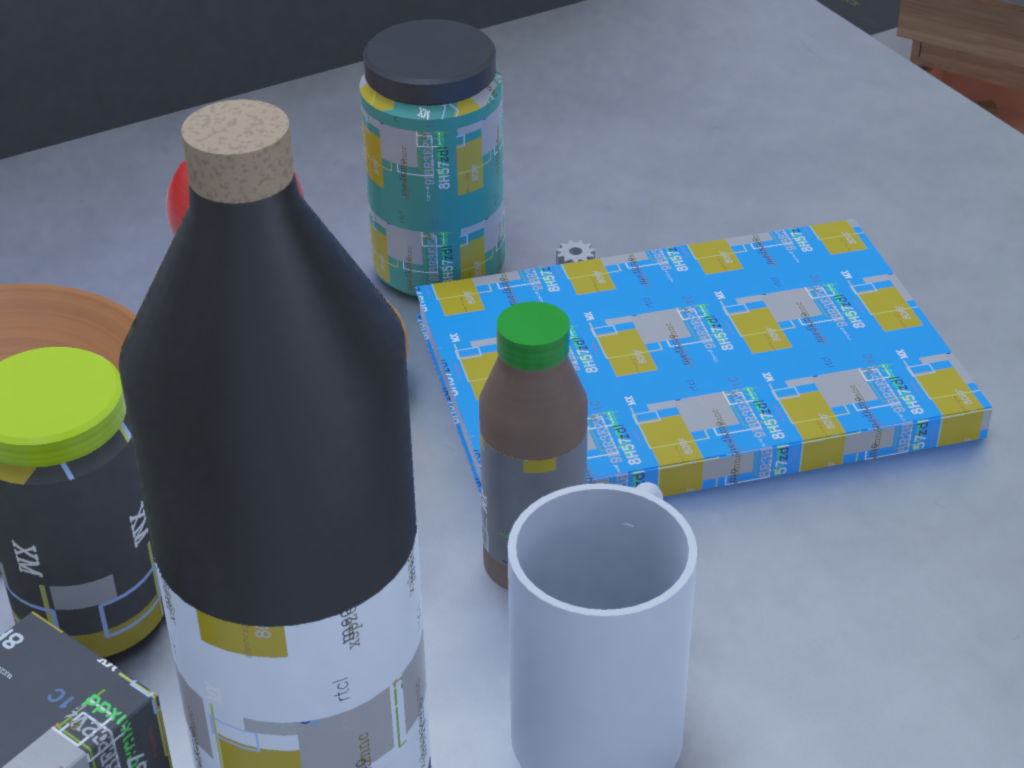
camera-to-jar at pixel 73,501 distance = 0.691 m
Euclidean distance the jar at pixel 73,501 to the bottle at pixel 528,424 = 0.184 m
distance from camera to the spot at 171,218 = 0.947 m
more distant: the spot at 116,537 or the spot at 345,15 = The spot at 345,15
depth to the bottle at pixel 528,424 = 0.721 m
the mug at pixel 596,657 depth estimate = 0.639 m
